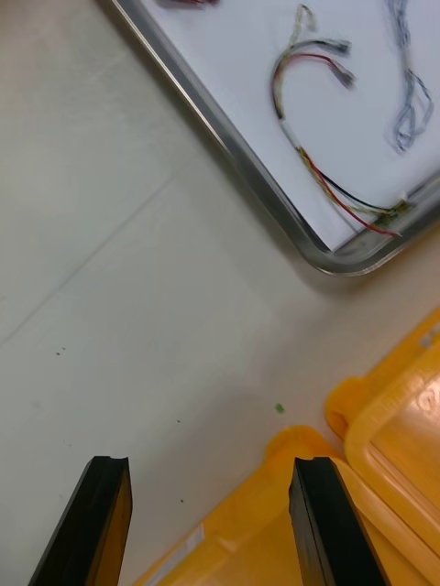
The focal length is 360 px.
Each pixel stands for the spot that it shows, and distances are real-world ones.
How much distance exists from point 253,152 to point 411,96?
0.129m

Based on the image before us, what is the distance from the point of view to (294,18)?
0.273 metres

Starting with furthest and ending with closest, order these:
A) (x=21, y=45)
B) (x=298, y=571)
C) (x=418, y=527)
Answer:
(x=298, y=571) → (x=21, y=45) → (x=418, y=527)

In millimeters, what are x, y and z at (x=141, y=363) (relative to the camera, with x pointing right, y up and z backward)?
(-55, -56, -284)

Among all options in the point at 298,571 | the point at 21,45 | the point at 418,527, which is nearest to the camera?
the point at 418,527

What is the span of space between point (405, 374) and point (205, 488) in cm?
17.8

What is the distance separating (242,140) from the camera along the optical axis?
27.9 centimetres

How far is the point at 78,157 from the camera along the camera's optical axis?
0.276 metres

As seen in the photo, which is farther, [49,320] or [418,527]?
[49,320]

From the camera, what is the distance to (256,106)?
277mm

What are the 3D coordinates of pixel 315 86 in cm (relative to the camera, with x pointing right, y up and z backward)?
(7.9, 15.8, -27.5)

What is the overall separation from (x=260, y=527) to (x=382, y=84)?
1.077 feet

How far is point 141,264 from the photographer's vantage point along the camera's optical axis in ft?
0.919

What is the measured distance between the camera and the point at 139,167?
27.7cm

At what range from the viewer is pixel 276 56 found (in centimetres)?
27.4

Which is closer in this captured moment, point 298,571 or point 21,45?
point 21,45

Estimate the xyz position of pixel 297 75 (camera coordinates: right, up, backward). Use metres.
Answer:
(0.065, 0.167, -0.275)

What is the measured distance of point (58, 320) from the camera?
0.282 m

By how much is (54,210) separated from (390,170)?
0.261 metres

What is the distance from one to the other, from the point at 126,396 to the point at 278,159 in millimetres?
220

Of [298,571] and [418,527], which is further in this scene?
[298,571]

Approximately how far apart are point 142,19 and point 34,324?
248mm

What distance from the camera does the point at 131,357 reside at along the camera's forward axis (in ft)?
0.930
